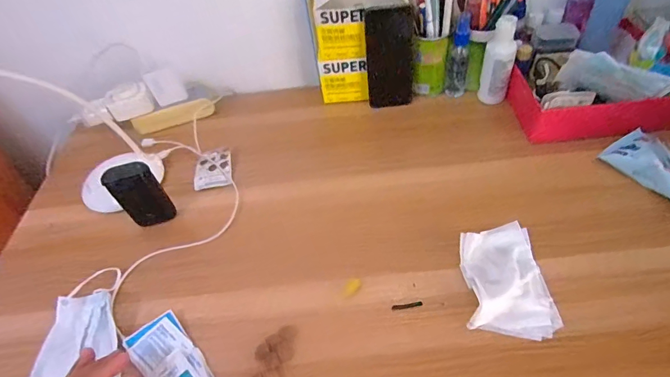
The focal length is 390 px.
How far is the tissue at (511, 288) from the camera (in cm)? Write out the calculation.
Opposite edges: (512, 221), (512, 336)
Actual span ≈ 12.9 cm
Span in pixels = 336 - 221 = 115 px
Depth = focal length * actual span / span in pixels = 390 * 12.9 / 115 = 43.7 cm
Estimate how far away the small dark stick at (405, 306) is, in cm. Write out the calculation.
Opposite edges: (391, 308), (423, 303)
Actual span ≈ 3.6 cm
Span in pixels = sqrt((423 - 391)^2 + (308 - 303)^2) = 32 px
Depth = focal length * actual span / span in pixels = 390 * 3.6 / 32 = 43.9 cm
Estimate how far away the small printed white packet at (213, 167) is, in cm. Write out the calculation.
Opposite edges: (212, 150), (212, 188)
Actual span ≈ 5.7 cm
Span in pixels = 188 - 150 = 38 px
Depth = focal length * actual span / span in pixels = 390 * 5.7 / 38 = 58.5 cm
